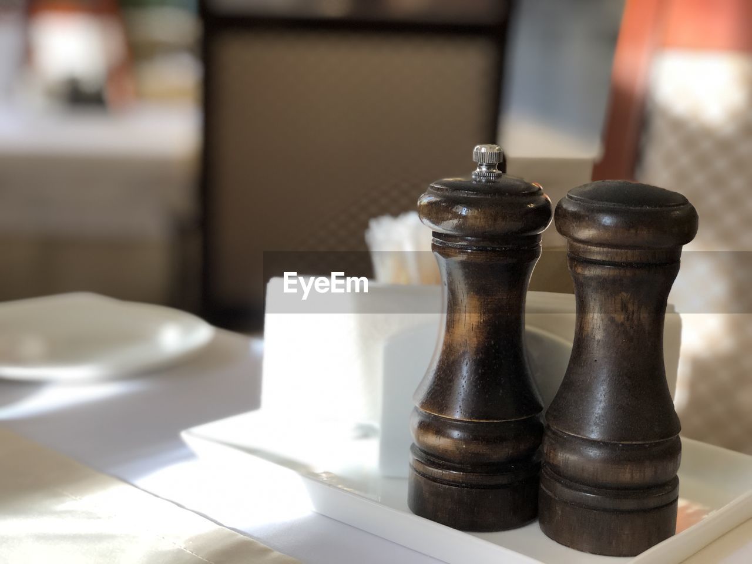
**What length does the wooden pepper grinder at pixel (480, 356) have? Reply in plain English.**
Roughly 16.3 centimeters at its longest.

